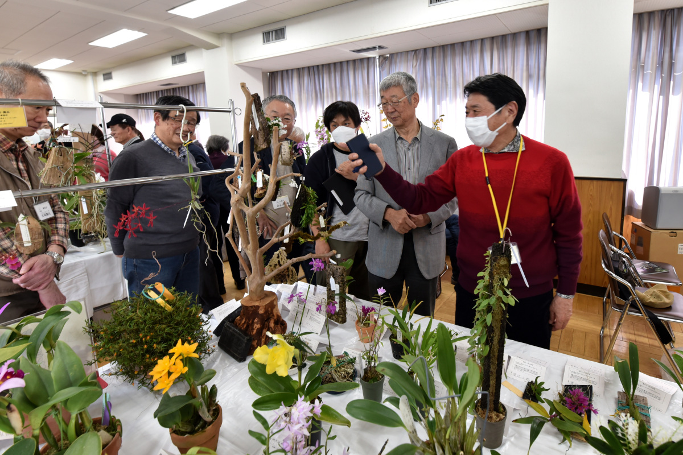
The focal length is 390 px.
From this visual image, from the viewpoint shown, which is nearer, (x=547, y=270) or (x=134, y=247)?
(x=547, y=270)

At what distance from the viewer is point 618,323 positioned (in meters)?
2.14

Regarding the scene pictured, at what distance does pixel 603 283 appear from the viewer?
3.53 metres

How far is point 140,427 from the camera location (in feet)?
3.39

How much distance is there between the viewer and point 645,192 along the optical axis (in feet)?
12.0

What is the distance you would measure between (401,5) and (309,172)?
3.20 meters

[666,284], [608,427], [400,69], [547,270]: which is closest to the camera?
[608,427]

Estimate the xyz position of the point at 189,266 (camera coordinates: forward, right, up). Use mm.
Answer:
(2105, -831, -213)

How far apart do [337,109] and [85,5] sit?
4.24 meters

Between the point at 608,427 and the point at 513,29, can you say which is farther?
the point at 513,29

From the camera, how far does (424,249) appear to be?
73.1 inches

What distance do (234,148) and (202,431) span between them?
1.77 m

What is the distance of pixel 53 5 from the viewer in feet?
14.7

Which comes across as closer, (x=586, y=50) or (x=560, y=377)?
(x=560, y=377)

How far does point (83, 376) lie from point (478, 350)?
86cm

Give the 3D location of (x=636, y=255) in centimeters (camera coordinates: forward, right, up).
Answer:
(365, 279, -26)

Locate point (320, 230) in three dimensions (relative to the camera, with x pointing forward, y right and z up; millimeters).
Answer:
(1632, -90, -13)

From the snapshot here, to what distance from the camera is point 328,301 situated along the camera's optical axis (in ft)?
4.85

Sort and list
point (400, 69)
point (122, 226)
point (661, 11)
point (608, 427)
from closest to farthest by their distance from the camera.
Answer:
point (608, 427) < point (122, 226) < point (661, 11) < point (400, 69)

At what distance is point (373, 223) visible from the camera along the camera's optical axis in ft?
6.35

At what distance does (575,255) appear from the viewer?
1.45 meters

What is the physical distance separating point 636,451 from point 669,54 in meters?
4.97

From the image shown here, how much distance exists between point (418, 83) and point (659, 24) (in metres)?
2.74
